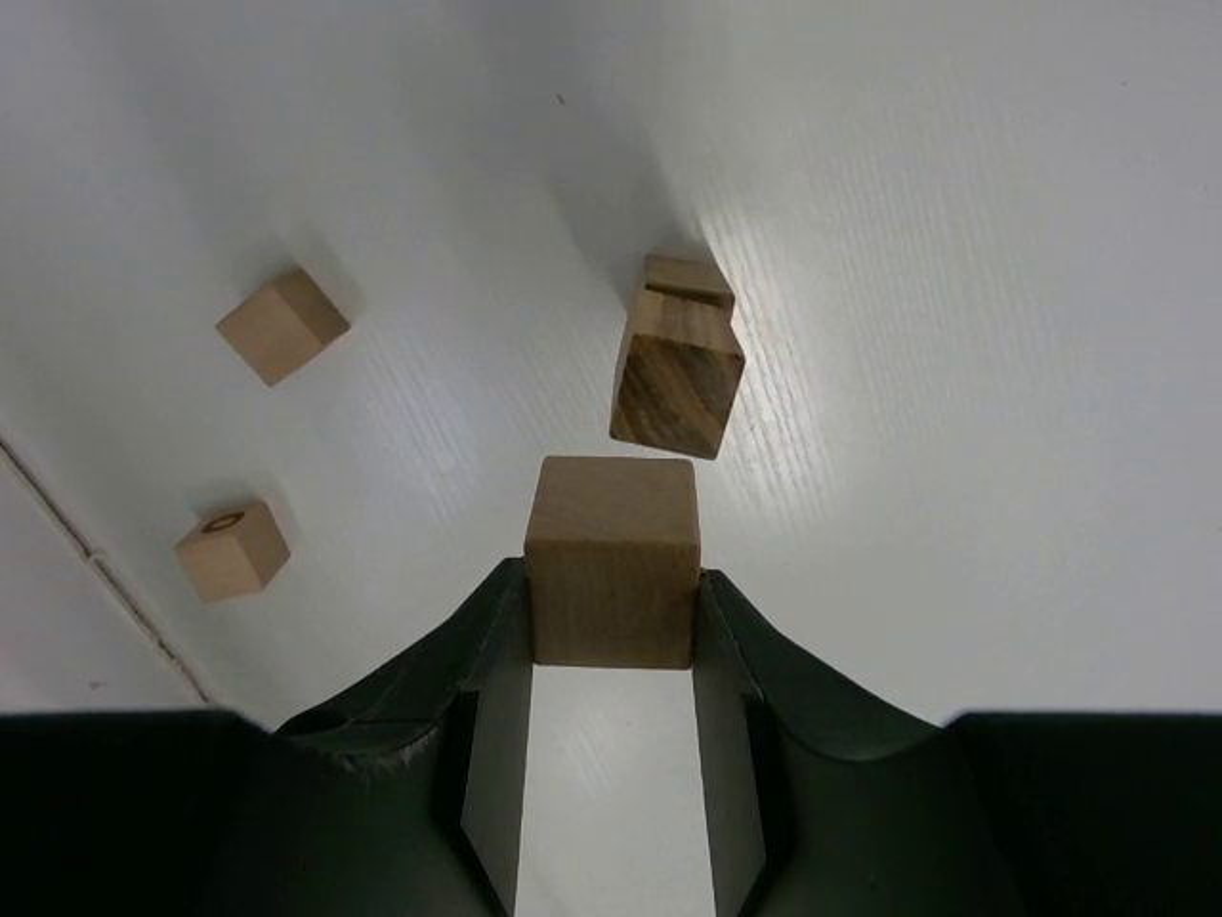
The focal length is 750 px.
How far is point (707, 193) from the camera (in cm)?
28.3
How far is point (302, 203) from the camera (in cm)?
28.5
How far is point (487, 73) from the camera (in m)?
0.267
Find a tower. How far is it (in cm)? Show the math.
Location: (678, 373)
Edges: (623, 342), (743, 368)
Size in the image = √((743 − 623)² + (368 − 342)²) = 123 px
True size ≈ 3.1 cm
Distance = focal length × true size / size in the image = 750 × 3.1 / 123 = 18.9 cm
